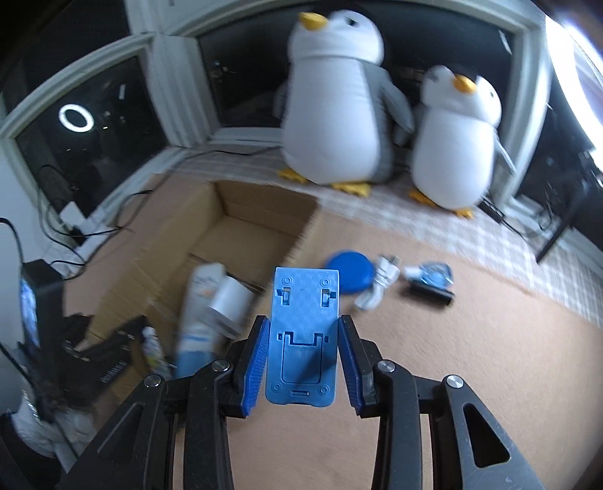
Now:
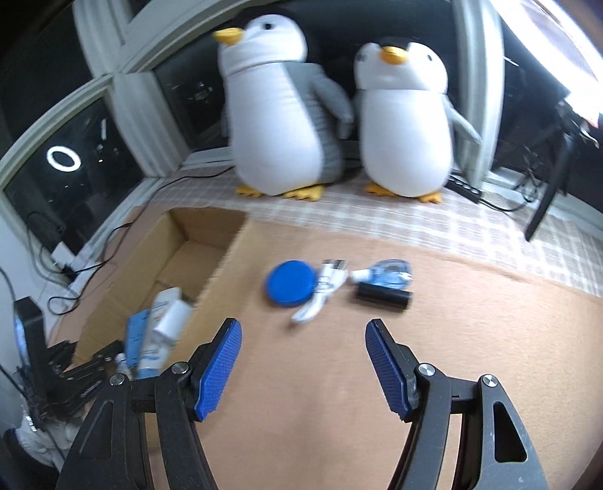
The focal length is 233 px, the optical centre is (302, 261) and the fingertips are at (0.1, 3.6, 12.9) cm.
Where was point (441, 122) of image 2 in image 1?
[488, 151]
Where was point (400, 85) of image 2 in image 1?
[462, 111]
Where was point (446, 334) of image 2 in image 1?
[476, 332]
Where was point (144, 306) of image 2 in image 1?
[176, 280]
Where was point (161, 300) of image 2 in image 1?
[203, 275]
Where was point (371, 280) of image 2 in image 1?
[422, 279]
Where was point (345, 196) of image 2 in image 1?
[390, 198]
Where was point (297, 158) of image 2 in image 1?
[356, 154]
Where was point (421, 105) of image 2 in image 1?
[475, 132]
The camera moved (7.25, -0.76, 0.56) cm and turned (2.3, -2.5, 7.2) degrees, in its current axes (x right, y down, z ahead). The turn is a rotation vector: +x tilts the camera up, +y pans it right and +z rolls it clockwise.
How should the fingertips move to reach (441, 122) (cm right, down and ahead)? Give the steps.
Match in image 1: (488, 151)
Lens distortion: too large to triangulate
Depth: about 19.0 cm
Right of the camera: about 15.4 cm
Down from the camera: about -15.4 cm
Offset = (right, down, depth) - fingertips = (15.4, -15.4, 19.0) - (0.1, 3.6, 12.9) = (15.3, -19.0, 6.1) cm
If I closed now, would that point be between the fingertips? no
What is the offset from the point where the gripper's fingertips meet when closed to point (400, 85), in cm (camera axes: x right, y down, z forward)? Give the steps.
Match in image 1: (462, 111)
Lens distortion: too large to triangulate
Depth: about 17.6 cm
Right of the camera: about 10.2 cm
Down from the camera: about -18.5 cm
Offset = (right, down, depth) - fingertips = (10.2, -18.5, 17.6) - (0.1, 3.6, 12.9) = (10.1, -22.1, 4.7) cm
If I closed now, would that point be between the fingertips? no
